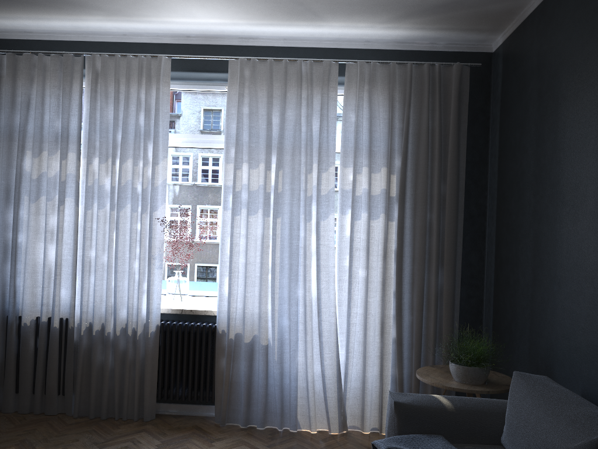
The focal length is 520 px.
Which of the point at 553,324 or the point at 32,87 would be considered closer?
the point at 553,324

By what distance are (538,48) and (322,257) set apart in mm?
1975

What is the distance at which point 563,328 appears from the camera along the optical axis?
2.77 meters

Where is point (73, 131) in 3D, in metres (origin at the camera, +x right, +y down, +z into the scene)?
(-1.75, -0.78, 4.02)

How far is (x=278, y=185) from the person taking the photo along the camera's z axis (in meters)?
3.88

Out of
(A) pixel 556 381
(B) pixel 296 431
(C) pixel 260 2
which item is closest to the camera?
(A) pixel 556 381

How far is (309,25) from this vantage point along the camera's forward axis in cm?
382

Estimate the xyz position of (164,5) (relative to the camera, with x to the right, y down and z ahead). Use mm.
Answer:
(-927, -1570, 3583)

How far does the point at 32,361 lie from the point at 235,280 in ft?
5.57

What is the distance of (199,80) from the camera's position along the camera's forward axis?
435 centimetres

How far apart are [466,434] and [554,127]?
1768 millimetres

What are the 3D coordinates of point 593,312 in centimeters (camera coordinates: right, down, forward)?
(141, 38, 248)

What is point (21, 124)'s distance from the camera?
3.98m

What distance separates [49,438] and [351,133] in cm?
303

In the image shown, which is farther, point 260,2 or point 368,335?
point 368,335

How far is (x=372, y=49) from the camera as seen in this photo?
161 inches

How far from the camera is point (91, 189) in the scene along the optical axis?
3.94 meters

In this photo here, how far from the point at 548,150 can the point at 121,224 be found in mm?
2978

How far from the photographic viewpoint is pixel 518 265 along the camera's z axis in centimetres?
340

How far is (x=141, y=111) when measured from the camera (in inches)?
156

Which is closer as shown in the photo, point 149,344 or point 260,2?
point 260,2

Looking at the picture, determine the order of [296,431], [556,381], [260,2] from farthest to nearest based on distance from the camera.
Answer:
[296,431] > [260,2] > [556,381]

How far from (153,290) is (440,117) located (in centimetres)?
251
